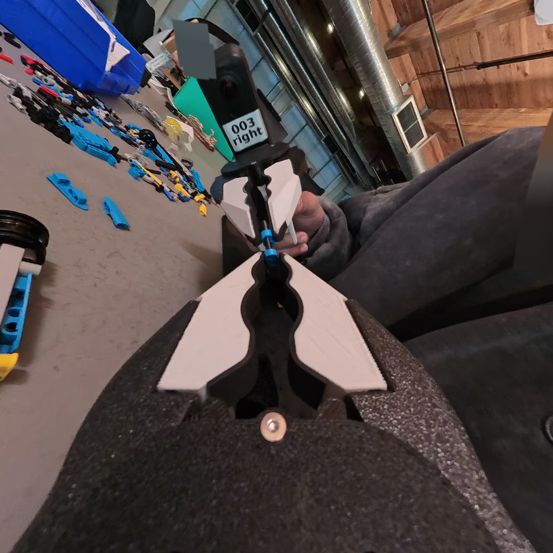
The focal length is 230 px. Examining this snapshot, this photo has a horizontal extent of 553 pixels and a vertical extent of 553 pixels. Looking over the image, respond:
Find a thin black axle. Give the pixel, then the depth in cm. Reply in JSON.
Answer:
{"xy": [267, 246], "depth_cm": 14.2}

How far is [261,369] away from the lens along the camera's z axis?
0.740 ft

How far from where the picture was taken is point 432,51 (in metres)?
3.00

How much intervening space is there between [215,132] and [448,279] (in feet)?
4.65

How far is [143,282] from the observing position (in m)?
0.21

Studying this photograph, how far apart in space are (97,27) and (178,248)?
36.9 centimetres

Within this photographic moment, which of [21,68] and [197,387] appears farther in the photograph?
[21,68]

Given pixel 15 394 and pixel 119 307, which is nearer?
pixel 15 394

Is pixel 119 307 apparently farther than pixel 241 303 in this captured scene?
Yes

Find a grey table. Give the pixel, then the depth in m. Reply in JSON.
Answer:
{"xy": [104, 284], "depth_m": 0.181}

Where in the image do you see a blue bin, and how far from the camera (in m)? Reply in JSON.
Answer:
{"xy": [75, 39], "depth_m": 0.352}

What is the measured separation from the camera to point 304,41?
415.5cm

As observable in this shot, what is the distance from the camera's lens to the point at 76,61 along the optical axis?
367mm

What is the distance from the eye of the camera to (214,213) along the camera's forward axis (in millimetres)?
501

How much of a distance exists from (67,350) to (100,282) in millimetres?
62

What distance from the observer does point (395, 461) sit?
0.05m

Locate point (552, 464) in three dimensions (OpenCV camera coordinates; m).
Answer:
(0.166, 0.113, 0.140)

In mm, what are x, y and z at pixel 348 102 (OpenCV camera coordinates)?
(1473, -3555, 4737)

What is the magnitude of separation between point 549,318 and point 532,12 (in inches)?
126.14

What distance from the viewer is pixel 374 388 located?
0.209 feet
